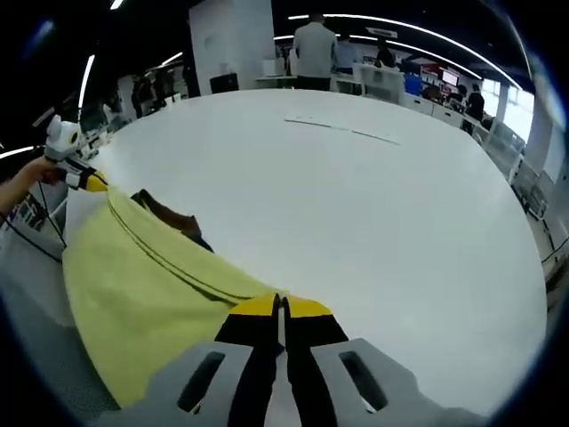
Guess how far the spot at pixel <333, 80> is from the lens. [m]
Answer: roughly 1.763 metres
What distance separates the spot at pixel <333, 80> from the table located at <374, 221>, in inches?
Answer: roughly 90.6 inches
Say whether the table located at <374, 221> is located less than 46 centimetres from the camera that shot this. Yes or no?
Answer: yes
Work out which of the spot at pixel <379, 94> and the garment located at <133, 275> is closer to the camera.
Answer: the garment located at <133, 275>
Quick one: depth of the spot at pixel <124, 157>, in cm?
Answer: roughly 44.1 centimetres
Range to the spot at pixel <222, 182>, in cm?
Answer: roughly 25.8 centimetres
